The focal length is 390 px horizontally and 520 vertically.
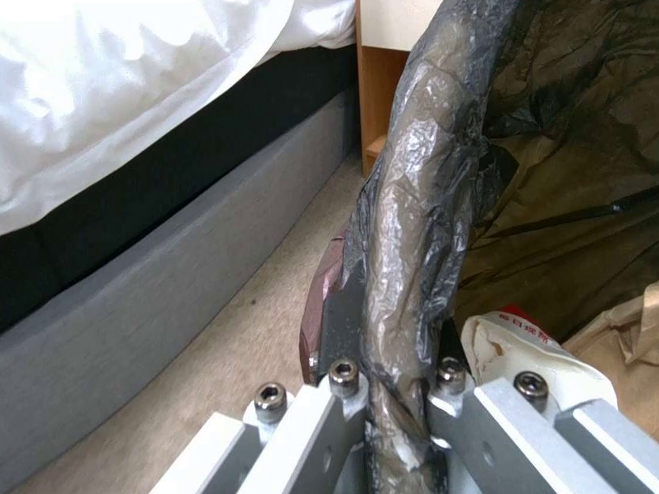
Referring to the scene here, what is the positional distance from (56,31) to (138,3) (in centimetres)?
10.0

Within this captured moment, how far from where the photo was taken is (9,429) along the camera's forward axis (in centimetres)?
49.1

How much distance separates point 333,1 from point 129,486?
75.6cm

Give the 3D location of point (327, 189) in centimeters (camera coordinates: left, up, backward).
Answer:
(0.4, 10.9, -99.1)

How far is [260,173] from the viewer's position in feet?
2.49

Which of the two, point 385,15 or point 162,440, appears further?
point 385,15

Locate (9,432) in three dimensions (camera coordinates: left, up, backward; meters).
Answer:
(0.394, -0.171, -0.491)

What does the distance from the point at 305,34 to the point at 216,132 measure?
231 mm

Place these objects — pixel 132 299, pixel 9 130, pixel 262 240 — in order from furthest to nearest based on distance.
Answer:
pixel 262 240, pixel 132 299, pixel 9 130

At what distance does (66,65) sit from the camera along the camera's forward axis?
45.6cm

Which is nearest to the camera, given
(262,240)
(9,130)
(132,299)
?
(9,130)

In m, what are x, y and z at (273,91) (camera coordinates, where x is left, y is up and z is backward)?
(0.109, 0.229, -0.769)

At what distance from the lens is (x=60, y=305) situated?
0.52 m

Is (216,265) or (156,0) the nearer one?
(156,0)

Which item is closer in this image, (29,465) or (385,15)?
(29,465)

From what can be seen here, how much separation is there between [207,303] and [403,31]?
58.2 centimetres

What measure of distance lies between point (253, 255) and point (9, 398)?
1.322 feet

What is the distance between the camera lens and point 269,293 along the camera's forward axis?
0.74m

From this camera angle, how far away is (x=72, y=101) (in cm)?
46.5

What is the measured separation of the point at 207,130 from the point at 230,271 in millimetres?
197

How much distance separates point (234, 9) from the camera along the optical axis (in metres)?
0.59

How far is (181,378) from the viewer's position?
2.079ft

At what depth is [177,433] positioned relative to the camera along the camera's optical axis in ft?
1.88
